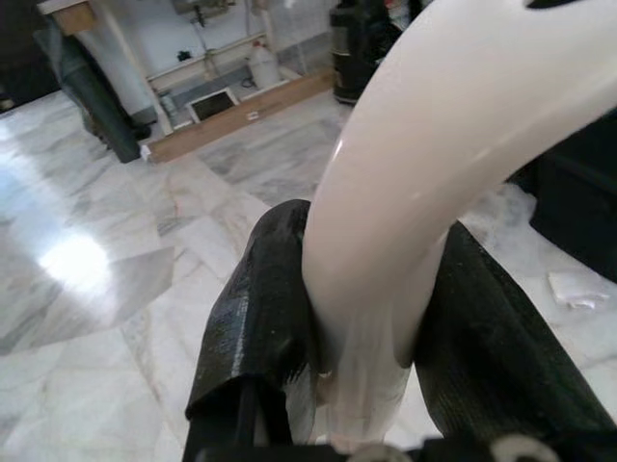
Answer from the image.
please estimate depth for the spot at (x=19, y=347)
I need it in mm. Roughly is fine. Tell me briefly. The spot at (x=19, y=347) is at a depth of 1130 mm.
In this picture, how far from the camera is the spot at (x=417, y=212) in mm? Roughly is fine. Answer in a sentence. From the look of it, the spot at (x=417, y=212) is 67 mm from the camera.
Please verify whether the lens is less than 1800 mm from the spot at (x=22, y=434). Yes or no? Yes.
Is the spot at (x=551, y=168) in front of the spot at (x=378, y=399), as seen from the camera? Yes or no? No.
